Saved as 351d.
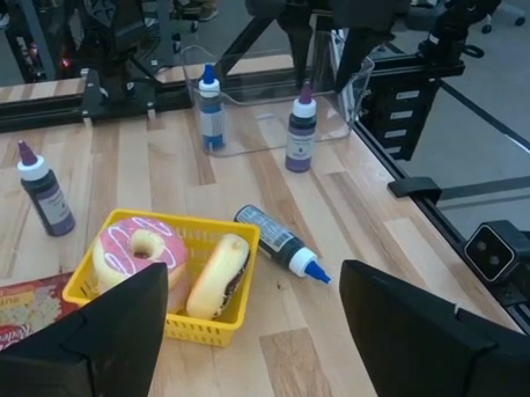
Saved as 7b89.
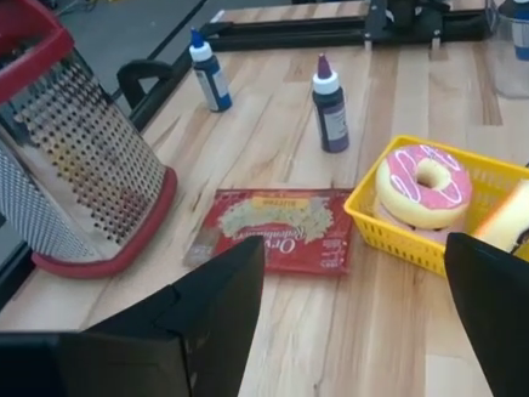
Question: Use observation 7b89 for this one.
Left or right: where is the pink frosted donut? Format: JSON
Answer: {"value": "right"}

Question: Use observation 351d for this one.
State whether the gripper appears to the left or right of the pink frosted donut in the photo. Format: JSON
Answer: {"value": "right"}

